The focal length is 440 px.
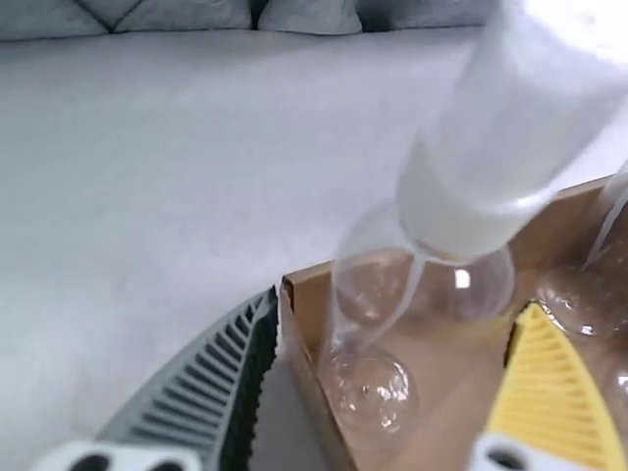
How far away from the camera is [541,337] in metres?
0.106

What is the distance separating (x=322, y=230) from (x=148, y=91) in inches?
6.79

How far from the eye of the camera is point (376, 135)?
12.06 inches

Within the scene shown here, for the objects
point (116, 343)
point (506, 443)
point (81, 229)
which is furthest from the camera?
point (81, 229)

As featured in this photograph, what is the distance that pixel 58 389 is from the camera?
17.4cm

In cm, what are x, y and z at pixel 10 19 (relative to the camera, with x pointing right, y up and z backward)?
(-18.7, 13.3, -26.9)

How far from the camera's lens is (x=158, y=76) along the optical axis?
32.6 centimetres

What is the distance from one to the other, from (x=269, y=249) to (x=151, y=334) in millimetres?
70

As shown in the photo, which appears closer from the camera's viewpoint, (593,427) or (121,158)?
(593,427)

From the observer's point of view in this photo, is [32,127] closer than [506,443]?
No

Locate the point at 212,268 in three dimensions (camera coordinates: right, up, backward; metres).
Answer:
(-0.051, -0.016, -0.220)

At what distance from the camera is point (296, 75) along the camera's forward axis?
341 millimetres

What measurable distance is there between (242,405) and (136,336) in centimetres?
11.6

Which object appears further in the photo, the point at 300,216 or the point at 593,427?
the point at 300,216

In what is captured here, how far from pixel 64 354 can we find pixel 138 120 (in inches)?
6.60

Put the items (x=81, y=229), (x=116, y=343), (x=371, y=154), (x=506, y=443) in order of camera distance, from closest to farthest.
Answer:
1. (x=506, y=443)
2. (x=116, y=343)
3. (x=81, y=229)
4. (x=371, y=154)

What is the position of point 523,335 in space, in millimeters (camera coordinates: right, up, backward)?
(50, -24, -106)

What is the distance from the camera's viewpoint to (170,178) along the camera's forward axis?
26.2 cm

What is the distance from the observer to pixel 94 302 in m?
0.202

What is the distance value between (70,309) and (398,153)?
212mm

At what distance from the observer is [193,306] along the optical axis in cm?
20.4

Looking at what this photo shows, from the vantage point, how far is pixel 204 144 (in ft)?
0.930

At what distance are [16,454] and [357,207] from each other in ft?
0.627
